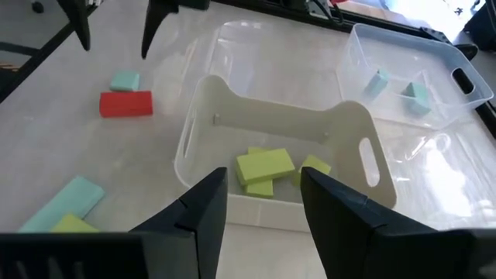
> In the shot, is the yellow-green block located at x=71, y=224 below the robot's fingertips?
Yes.
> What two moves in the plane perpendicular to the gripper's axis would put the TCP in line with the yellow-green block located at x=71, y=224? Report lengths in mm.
Left by 155 millimetres, down by 85 millimetres.
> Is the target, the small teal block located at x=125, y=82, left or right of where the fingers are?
Left.
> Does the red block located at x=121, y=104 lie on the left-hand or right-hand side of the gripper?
Left.
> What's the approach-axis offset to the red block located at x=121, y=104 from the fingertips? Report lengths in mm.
206 millimetres.
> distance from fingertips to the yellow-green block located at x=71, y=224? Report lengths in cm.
19.1 centimetres.
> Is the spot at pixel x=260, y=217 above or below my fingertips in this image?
Below.
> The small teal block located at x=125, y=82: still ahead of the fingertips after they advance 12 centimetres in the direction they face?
Yes.
